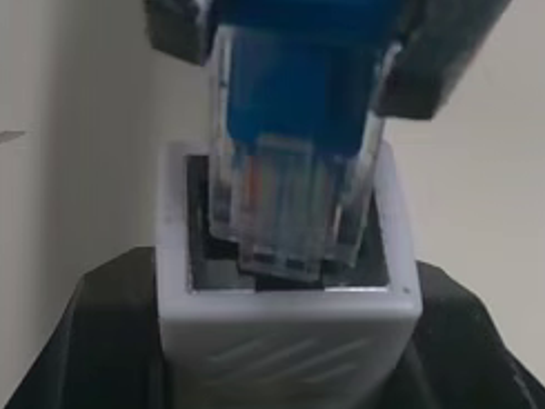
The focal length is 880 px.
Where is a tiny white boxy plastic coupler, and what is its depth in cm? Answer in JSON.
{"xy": [288, 327], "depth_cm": 6.8}
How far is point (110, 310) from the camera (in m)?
0.074
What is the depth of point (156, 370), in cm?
6.8
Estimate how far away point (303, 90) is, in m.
0.061
